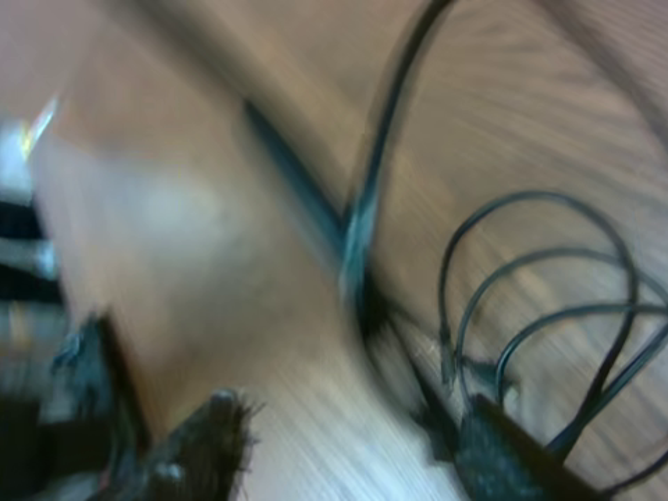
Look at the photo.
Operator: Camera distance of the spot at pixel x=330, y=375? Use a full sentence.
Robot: The spot at pixel x=330, y=375 lies at roughly 13.9 inches from the camera.
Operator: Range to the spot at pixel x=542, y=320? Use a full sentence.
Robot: As far as I can tell, the spot at pixel x=542, y=320 is 10.8 inches from the camera.
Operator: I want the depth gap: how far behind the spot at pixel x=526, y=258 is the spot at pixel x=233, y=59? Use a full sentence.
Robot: Relative to the camera, the spot at pixel x=233, y=59 is deeper than the spot at pixel x=526, y=258 by 8.8 inches.
